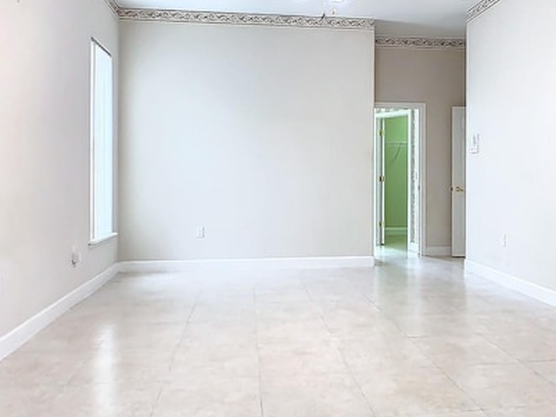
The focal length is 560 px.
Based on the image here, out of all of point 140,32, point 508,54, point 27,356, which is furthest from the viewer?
point 140,32

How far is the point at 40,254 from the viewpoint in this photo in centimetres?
380

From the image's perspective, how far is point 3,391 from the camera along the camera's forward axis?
2741mm

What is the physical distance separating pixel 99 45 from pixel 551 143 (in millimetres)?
4013

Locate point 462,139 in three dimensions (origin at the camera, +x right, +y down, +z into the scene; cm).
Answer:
(239, -90, 702)

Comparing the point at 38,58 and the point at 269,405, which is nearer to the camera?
the point at 269,405

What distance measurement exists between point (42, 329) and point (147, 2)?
3425 millimetres

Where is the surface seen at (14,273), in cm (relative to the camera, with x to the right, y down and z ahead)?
(-147, 36, 338)

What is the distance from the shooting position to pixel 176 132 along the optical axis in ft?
20.2

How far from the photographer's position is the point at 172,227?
6201mm

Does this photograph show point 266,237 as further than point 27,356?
Yes

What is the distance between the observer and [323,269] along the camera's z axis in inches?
241

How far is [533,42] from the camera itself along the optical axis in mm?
4278

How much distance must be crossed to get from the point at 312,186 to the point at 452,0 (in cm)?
245

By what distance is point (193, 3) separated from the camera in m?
5.70

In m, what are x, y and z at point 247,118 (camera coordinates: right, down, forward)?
(-0.32, -0.99, 6.17)

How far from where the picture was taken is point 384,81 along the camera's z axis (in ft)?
22.6

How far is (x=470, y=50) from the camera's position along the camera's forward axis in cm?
554

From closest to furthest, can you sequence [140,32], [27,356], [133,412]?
[133,412], [27,356], [140,32]

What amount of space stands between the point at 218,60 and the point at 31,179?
3024 mm

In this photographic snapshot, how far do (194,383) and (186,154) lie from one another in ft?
12.2

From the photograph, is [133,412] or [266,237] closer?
[133,412]

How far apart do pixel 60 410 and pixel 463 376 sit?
1.80m
